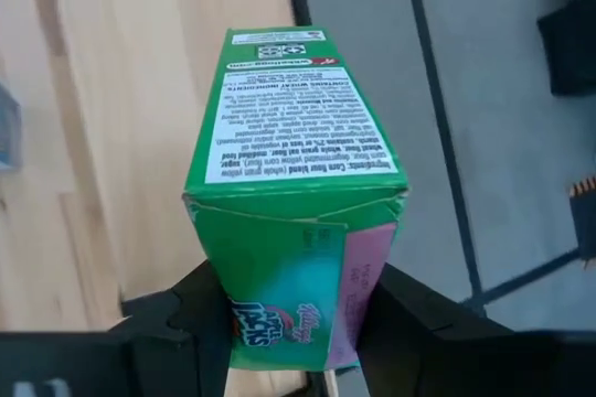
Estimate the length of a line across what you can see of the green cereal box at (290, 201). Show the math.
True size ≈ 4.1 cm
Edge pixels: (188, 174), (395, 230)
Size in the image = √((395 - 188)² + (230 - 174)²) = 214 px
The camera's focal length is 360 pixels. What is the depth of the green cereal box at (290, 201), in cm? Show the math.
Distance = focal length × true size / size in the image = 360 × 4.1 / 214 = 6.9 cm
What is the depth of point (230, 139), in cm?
7.6
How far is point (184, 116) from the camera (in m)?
0.29
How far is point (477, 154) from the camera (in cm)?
182.4
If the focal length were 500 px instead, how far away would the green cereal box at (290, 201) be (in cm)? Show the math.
Distance = focal length × true size / size in the image = 500 × 4.1 / 214 = 9.6 cm
